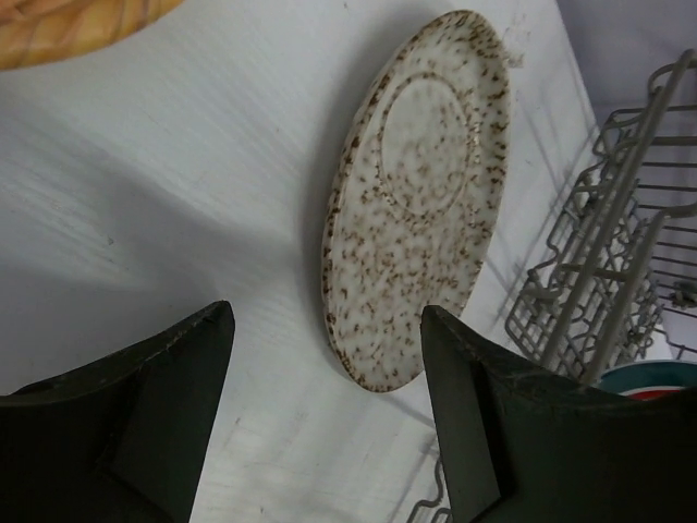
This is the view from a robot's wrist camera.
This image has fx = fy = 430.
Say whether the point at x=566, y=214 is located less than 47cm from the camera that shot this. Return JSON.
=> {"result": true}
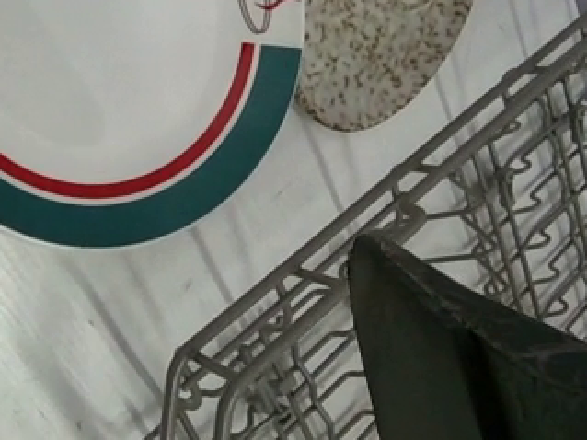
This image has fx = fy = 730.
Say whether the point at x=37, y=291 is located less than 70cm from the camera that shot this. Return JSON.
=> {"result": true}
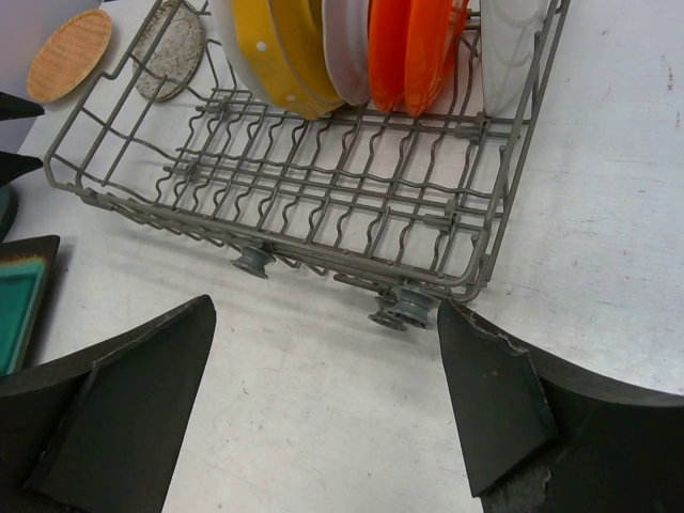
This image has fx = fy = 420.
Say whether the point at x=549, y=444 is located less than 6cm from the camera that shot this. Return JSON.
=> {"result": false}
